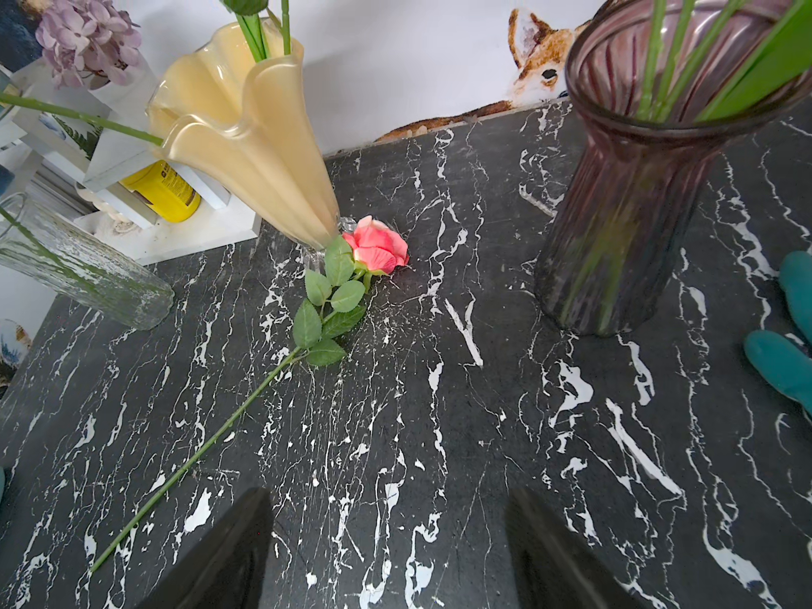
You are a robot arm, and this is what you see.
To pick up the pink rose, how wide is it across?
roughly 0.054 metres
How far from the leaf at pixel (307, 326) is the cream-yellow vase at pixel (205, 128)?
Around 0.208 metres.
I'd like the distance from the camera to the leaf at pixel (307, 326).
0.395 metres or so.
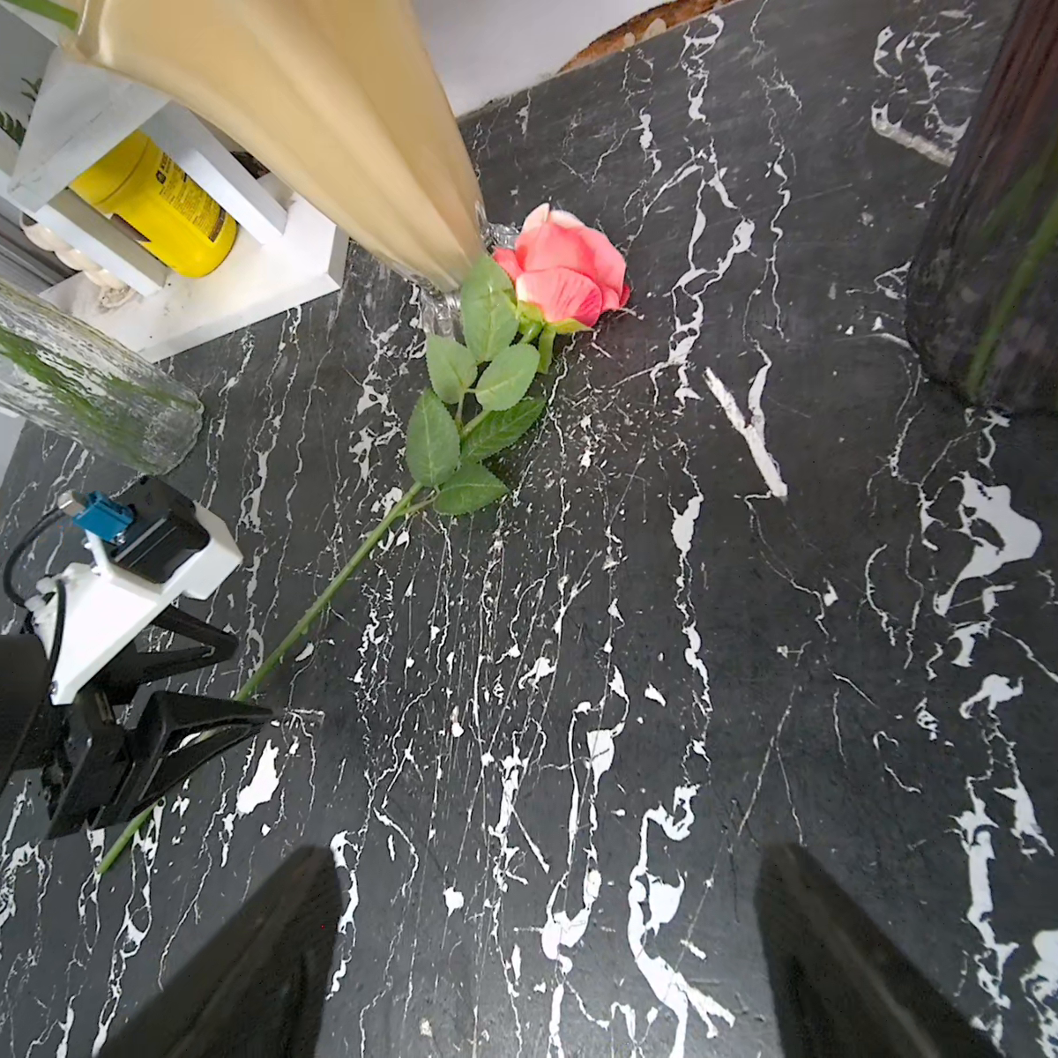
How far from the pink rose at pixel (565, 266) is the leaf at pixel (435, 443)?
Around 0.119 metres.
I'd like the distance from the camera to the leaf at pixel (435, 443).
0.356 metres or so.
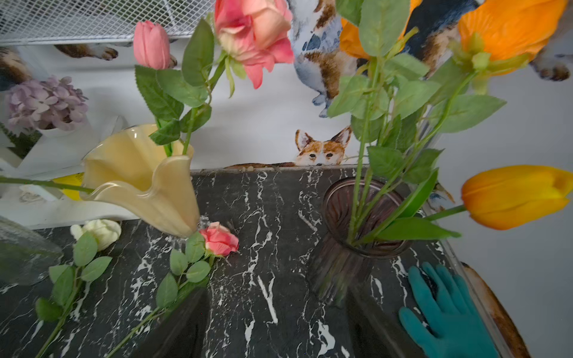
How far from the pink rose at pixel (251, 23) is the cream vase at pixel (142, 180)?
Around 0.304 metres.
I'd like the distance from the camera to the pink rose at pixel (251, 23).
0.139 metres or so.
